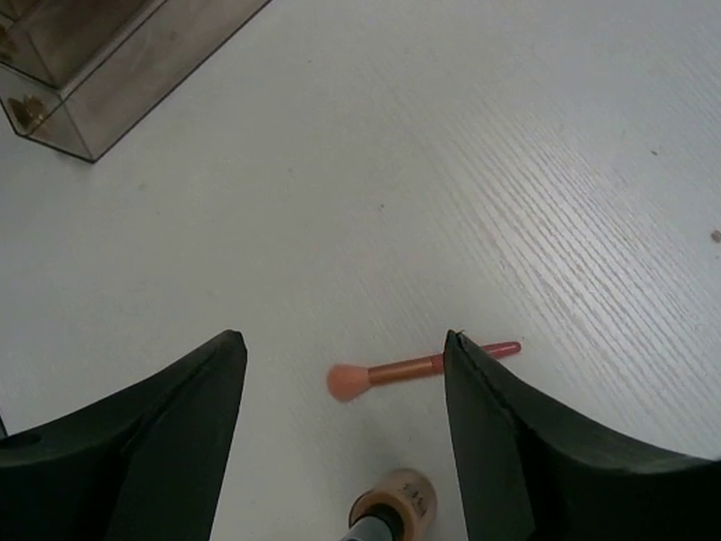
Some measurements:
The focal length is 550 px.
Question: Which is closer to the camera if you compare the point at (127, 202) and the point at (252, 394)?
Answer: the point at (252, 394)

Question: Quick one: depth of the point at (128, 110), in inches?
Answer: 16.7 inches

Question: closer one? the point at (443, 276) / the point at (177, 146)
Answer: the point at (443, 276)

Question: Quick check: how far is the point at (177, 146) from the point at (443, 276), in inches?
Answer: 8.7 inches

Question: From where this photo was taken, how far away is the point at (461, 408), in inches?
Answer: 5.1 inches

Question: For this image, determine the depth of the point at (406, 124). (Unit: inches)
Answer: 13.7 inches

